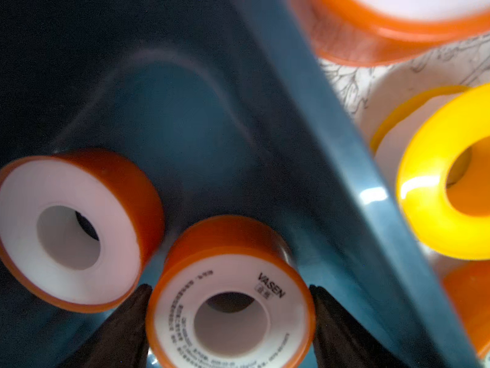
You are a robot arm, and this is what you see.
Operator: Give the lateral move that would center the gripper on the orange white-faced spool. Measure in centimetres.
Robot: Left 0.2 cm.
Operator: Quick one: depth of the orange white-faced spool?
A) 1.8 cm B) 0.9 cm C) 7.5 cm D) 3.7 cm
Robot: C) 7.5 cm
